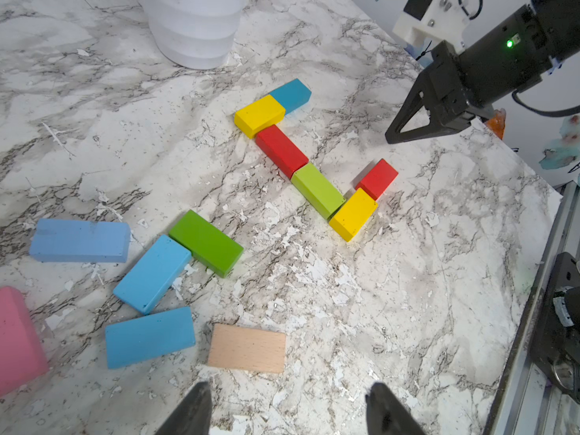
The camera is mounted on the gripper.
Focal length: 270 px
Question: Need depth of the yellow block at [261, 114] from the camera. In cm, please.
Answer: Roughly 32.0 centimetres from the viewpoint.

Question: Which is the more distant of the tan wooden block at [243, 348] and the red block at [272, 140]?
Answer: the red block

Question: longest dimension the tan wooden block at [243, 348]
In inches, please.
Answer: I'd put the tan wooden block at [243, 348] at 2.3 inches.

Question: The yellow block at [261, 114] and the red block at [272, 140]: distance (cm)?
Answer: That's roughly 3.9 centimetres.

